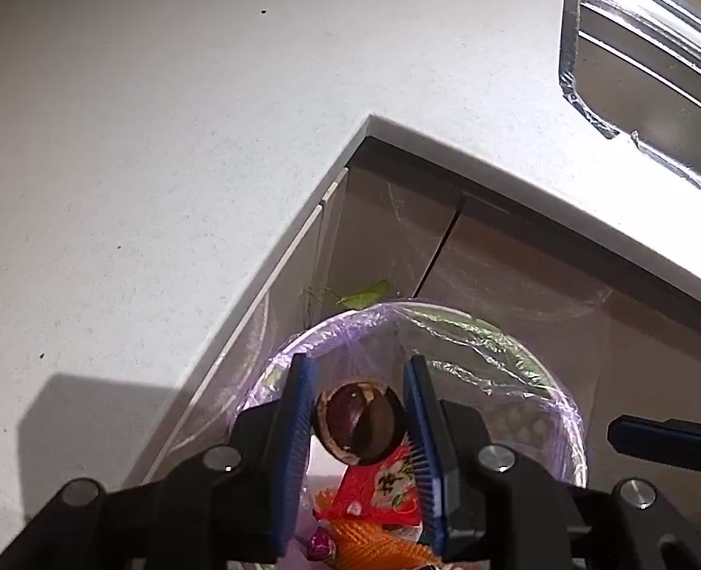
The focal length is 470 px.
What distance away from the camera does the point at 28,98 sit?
23.0cm

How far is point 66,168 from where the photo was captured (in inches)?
8.09

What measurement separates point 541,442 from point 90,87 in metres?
0.422

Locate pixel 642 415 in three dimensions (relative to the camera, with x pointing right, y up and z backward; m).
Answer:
(0.290, -0.134, -0.387)

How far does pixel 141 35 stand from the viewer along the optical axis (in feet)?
0.894

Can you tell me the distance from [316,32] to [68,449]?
294 mm

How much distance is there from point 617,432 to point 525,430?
0.682 ft

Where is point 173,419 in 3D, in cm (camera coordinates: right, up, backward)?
(-6.7, -5.2, -16.4)

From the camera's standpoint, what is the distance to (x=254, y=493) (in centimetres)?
7.6

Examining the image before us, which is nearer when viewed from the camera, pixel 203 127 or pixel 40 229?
pixel 40 229

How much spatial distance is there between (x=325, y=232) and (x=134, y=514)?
0.900 feet

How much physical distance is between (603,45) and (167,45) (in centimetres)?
59.0

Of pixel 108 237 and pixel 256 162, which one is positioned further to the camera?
pixel 256 162

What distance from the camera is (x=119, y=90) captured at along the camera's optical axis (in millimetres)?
240

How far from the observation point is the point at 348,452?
0.371ft

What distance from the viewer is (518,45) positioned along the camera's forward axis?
33.1cm

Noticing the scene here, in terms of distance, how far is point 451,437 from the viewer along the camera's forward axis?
0.088 m

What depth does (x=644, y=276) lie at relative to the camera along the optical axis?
26.6 centimetres

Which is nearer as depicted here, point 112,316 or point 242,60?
point 112,316

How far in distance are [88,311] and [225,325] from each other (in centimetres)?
5.9

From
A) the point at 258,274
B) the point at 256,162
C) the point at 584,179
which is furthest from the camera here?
the point at 584,179

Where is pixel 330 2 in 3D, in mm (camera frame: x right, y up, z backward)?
(-16, 223, -321)

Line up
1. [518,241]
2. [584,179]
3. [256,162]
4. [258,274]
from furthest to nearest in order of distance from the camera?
[518,241]
[584,179]
[256,162]
[258,274]
